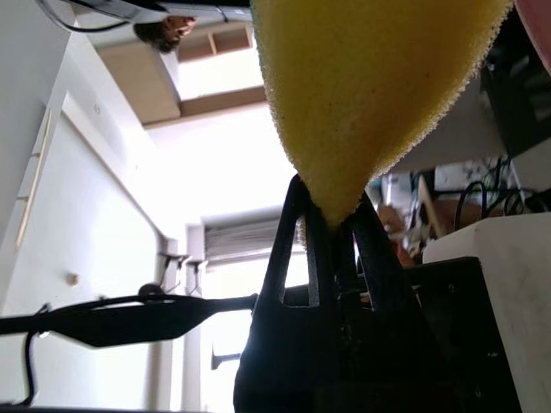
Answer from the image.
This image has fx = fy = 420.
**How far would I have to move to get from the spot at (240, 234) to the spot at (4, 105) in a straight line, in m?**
Roughly 3.06 m.

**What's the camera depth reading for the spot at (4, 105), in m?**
Roughly 2.19 m.

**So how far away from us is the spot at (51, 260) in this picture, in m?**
Roughly 2.79 m.

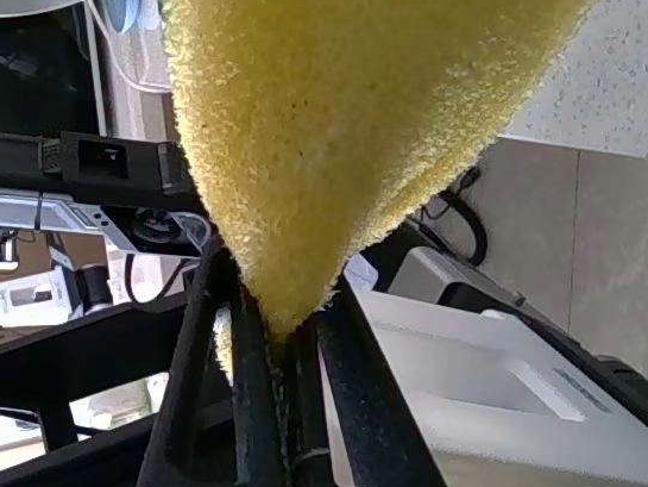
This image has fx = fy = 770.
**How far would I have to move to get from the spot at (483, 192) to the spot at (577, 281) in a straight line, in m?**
Roughly 0.37 m.

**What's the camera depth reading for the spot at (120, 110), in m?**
Roughly 1.51 m.

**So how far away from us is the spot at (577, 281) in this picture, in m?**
Roughly 1.80 m.

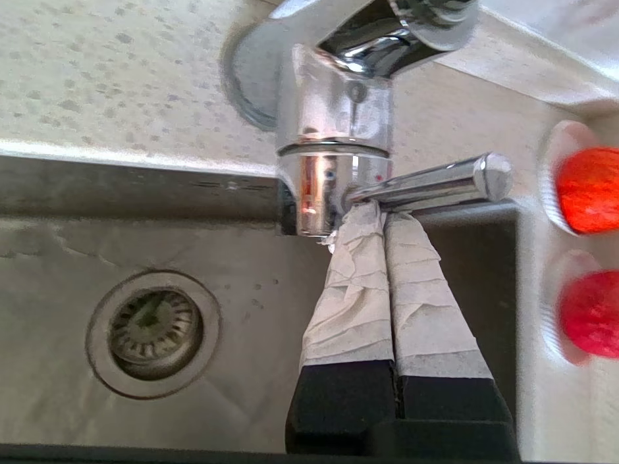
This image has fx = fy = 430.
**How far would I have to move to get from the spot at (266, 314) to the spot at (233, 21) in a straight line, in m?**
Roughly 0.31 m.

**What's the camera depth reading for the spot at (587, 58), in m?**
Roughly 0.32 m.

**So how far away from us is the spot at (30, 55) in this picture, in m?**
Roughly 0.18 m.

